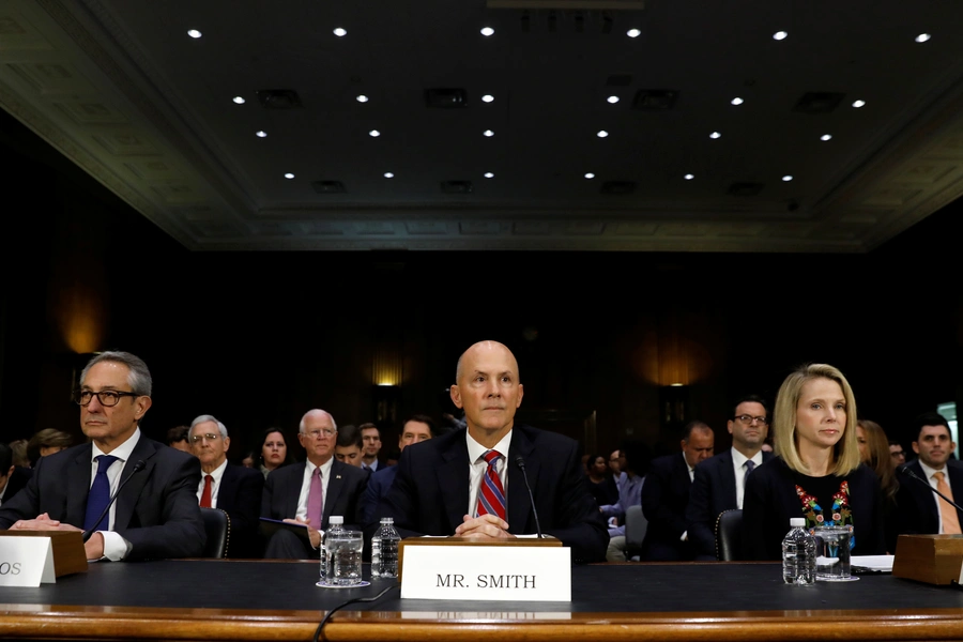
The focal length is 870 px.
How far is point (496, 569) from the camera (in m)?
1.666
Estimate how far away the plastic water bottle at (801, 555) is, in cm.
200.2
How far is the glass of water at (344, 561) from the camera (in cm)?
191.1
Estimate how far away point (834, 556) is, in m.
2.047
